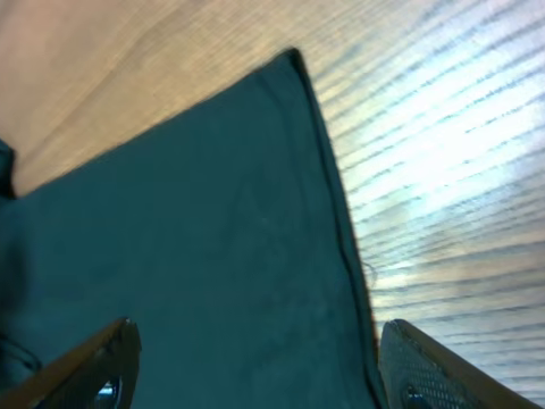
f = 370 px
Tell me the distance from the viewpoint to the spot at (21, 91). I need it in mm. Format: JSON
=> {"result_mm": 387}
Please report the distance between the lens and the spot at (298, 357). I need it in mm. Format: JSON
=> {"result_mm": 235}
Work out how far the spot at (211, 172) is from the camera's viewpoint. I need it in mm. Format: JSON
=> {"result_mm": 257}
